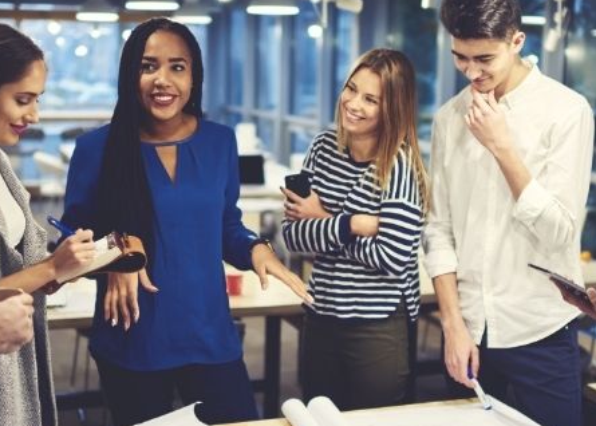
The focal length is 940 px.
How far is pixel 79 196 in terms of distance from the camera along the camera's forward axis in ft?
8.52

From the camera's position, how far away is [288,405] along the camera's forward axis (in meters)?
2.40

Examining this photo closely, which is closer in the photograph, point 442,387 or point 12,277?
point 12,277

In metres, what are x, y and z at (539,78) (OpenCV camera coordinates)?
(0.67, -0.37, 2.60)

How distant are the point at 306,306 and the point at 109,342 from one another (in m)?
0.63

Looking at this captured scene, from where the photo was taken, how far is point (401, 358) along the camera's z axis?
279 cm

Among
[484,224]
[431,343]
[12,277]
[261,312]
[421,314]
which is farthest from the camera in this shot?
[431,343]

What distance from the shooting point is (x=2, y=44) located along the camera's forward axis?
230 centimetres

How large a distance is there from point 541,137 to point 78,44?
40.0ft

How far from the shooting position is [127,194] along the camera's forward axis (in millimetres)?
2499

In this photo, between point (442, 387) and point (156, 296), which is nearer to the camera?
point (156, 296)

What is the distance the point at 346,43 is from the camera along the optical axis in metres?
9.97

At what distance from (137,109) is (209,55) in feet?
40.1

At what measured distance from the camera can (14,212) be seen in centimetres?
233

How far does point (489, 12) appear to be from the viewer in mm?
2461

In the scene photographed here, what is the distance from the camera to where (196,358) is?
2.55 metres

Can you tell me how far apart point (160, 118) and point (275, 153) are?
30.7 ft

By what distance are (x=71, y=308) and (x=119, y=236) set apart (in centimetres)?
166

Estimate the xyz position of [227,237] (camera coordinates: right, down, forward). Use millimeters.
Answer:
(-210, 74, 2778)

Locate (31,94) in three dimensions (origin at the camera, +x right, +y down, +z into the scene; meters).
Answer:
(-0.67, -0.30, 2.35)

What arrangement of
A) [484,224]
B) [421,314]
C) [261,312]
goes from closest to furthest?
[484,224] < [261,312] < [421,314]

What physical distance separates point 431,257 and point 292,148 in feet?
29.6

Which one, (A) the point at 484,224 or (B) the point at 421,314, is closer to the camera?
(A) the point at 484,224
